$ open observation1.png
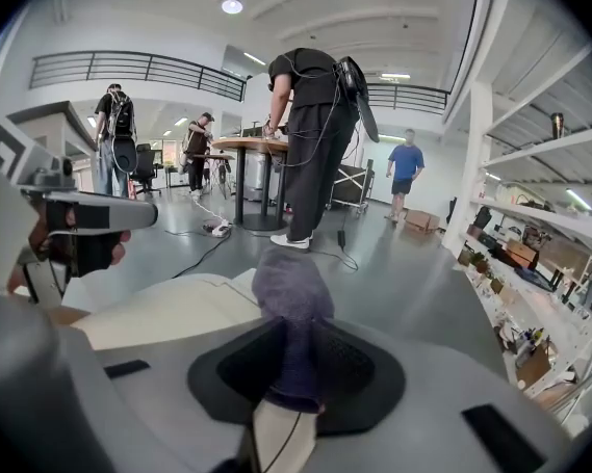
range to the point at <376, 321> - 0.6 m
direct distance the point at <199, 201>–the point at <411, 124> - 5.2 m
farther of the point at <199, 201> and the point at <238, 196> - The point at <199, 201>
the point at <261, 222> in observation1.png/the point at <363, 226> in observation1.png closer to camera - The point at <261, 222> in observation1.png
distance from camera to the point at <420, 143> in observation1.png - 3.7 m
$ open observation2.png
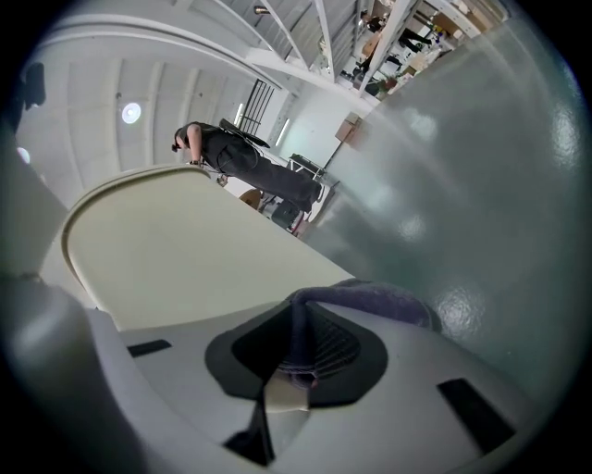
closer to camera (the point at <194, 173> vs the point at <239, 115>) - The point at <194, 173>
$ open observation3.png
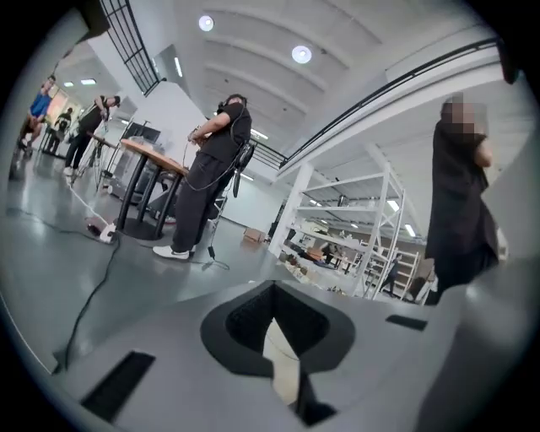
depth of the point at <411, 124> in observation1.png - 3.0 m
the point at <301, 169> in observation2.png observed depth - 2.5 m
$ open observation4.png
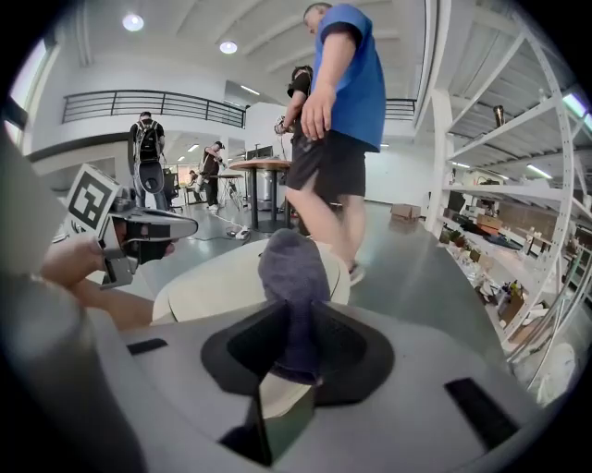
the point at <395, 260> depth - 1.0 m
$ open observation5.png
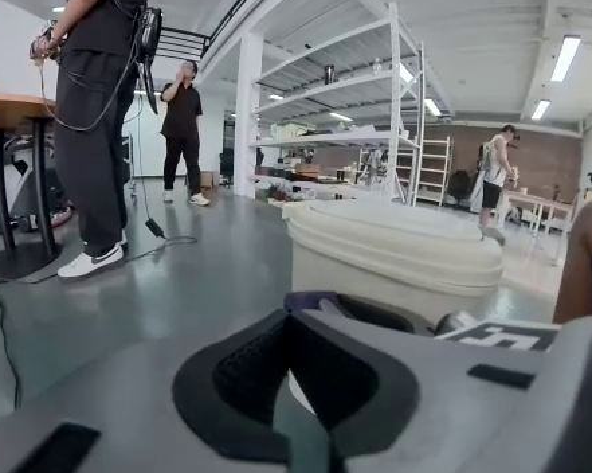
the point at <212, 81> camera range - 3.6 m
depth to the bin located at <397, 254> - 0.2 m
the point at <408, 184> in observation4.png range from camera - 4.2 m
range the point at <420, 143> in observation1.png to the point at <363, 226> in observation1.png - 4.4 m
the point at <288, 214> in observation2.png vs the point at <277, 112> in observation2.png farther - The point at <277, 112> in observation2.png
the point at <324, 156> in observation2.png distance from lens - 5.2 m
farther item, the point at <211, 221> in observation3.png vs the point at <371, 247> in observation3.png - The point at <211, 221> in observation3.png
